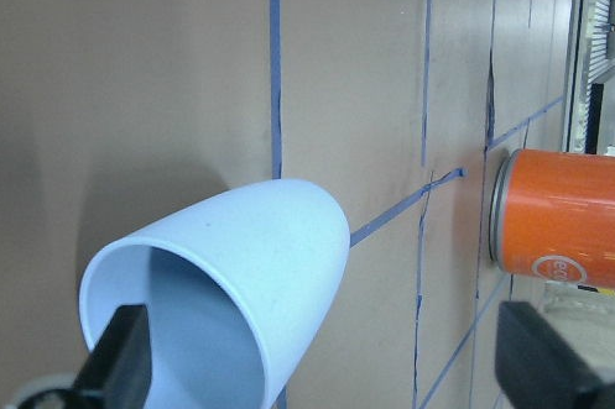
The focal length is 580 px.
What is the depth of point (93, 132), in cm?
21.0
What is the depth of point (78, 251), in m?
0.211
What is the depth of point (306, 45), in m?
0.329
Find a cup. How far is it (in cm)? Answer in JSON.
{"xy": [236, 276], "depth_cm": 17.9}
